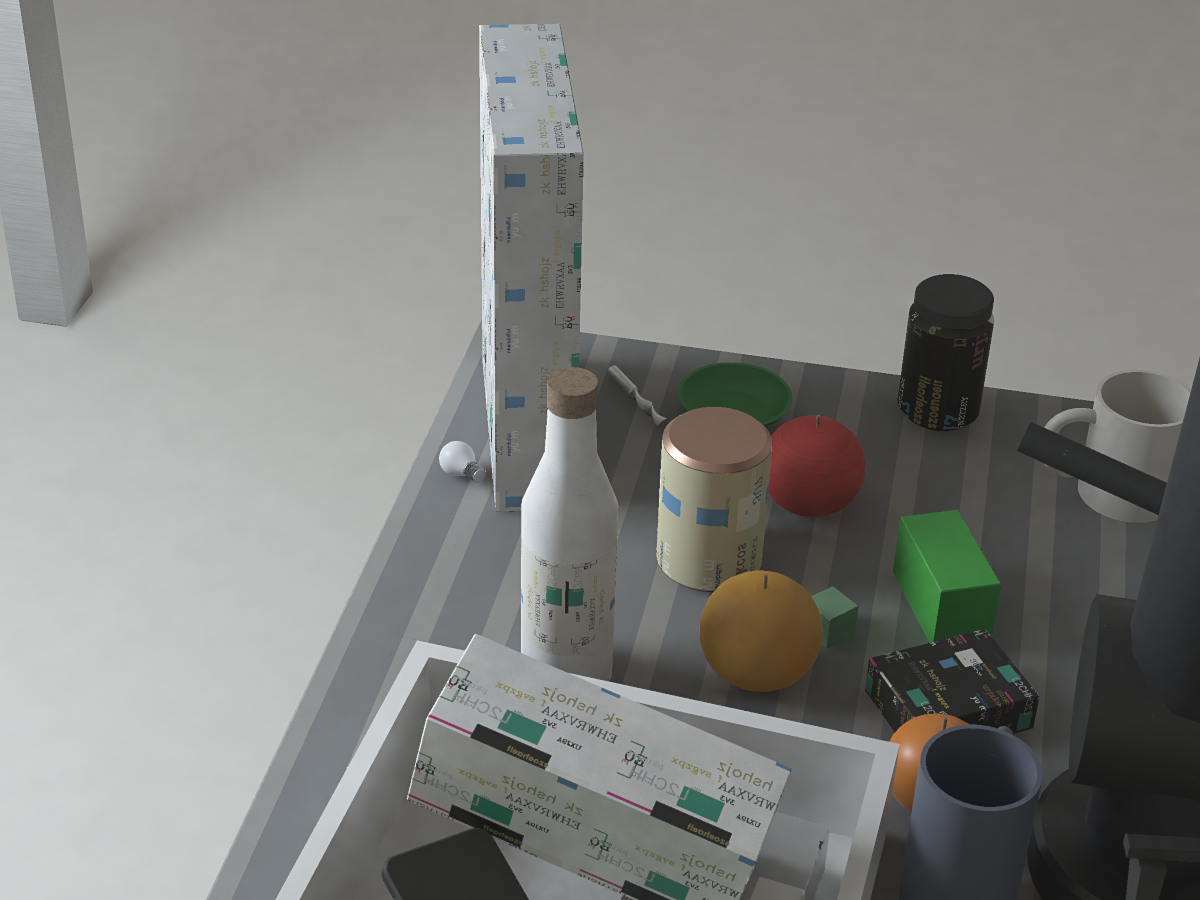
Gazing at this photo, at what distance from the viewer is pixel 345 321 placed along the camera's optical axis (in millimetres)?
2888

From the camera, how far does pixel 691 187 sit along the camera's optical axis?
3212 millimetres

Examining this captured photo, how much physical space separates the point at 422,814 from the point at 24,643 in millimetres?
1186

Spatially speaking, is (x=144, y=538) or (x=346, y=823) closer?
(x=346, y=823)

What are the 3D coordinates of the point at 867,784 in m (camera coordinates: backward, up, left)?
(-1.214, -0.192, -0.153)

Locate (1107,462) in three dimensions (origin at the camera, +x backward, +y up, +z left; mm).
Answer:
(-1404, -8, -336)

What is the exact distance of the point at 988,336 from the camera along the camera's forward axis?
1583mm

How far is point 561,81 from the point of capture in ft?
4.74

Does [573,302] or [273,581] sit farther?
[273,581]

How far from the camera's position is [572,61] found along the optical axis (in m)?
3.55

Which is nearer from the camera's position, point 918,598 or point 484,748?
point 484,748

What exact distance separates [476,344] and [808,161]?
1.68m

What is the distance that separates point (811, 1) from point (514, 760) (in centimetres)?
283.5

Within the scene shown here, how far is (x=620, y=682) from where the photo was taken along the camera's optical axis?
1.39 meters

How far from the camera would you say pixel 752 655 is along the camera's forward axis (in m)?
1.34

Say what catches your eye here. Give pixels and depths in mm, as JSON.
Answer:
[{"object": "bottle", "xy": [570, 538], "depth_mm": 1292}]

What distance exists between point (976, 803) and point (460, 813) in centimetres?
30.3

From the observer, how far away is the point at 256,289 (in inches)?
116.08
